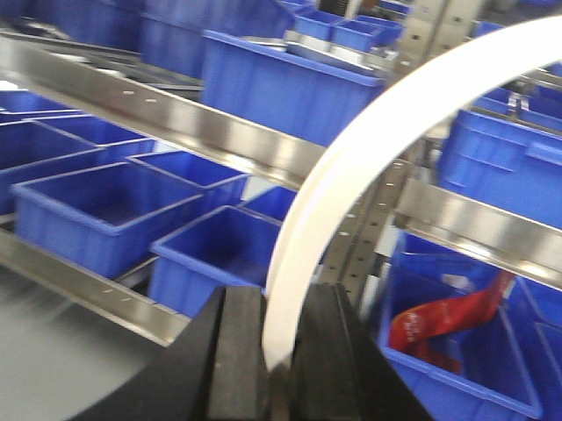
[request] Point (357,92) or point (311,257): which one is farther away from the camera? Answer in a sentence.
[reply] Of point (357,92) and point (311,257), the camera is farther from point (357,92).
[request] How much larger is the depth of point (218,230) than that of the PVC pipe near (369,132)? I need it in millimetres. Answer in a sentence.
[reply] Seen from the camera, point (218,230) lies further off than the PVC pipe near (369,132) by about 1370 mm.
[request] Farther one, point (274,379) or point (394,331)? Answer in a sentence.
[reply] Of the two, point (274,379) and point (394,331), the farther is point (394,331).
[request] How much distance separates the camera from point (29,23)? I need it in millimetres. Answer in a sentence.
[reply] Point (29,23) sits 1503 mm from the camera.
[request] how far away is point (240,395) from the camera in this shot
I need it in millimetres. Answer in a sentence.
[reply] The camera sees point (240,395) at a depth of 77 mm.
